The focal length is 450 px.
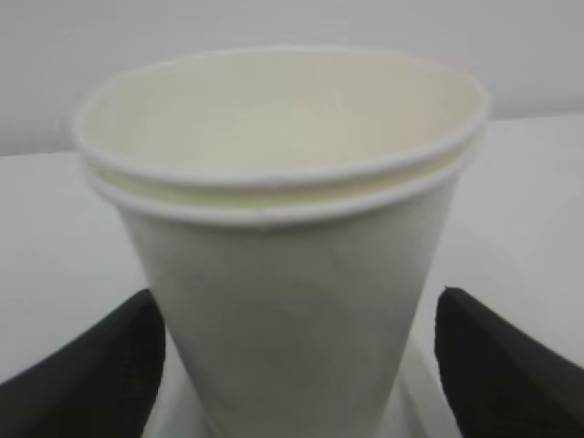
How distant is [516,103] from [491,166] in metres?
0.11

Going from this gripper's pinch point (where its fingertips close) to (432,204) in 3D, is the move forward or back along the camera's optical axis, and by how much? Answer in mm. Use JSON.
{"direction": "forward", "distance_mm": 78}

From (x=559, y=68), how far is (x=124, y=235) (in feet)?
0.94

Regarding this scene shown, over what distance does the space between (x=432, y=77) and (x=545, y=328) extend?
19.7 centimetres

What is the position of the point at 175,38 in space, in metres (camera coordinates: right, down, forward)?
(-0.068, -0.097, 0.265)

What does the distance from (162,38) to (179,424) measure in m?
0.22

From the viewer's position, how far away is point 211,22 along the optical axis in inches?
10.30

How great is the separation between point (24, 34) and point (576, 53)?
1.098 feet

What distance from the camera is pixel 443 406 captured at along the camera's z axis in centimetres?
11.7

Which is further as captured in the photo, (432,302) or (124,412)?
(432,302)

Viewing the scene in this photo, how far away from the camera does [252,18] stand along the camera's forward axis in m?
0.26

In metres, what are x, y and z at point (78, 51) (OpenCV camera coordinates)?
(-0.124, -0.089, 0.264)

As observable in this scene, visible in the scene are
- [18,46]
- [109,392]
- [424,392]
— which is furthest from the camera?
[18,46]

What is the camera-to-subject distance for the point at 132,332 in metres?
0.10

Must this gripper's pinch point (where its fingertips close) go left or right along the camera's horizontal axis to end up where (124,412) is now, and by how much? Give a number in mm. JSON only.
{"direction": "left", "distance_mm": 38}

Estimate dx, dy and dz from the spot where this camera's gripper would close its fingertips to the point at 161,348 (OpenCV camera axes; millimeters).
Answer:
(-36, 6, -3)

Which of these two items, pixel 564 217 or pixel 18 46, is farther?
pixel 18 46

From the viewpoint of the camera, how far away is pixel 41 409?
68 mm

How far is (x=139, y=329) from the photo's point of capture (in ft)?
0.34

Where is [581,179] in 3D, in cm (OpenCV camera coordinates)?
(13.7, -1.2, 21.5)

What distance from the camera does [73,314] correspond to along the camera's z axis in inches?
5.85

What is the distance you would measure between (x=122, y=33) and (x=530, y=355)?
0.851ft

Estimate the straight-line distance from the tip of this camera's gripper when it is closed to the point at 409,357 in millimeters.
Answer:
35

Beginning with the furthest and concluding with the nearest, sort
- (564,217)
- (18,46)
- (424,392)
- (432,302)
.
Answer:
(18,46)
(564,217)
(432,302)
(424,392)

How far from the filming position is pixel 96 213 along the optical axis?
20.2 centimetres

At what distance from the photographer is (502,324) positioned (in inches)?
3.80
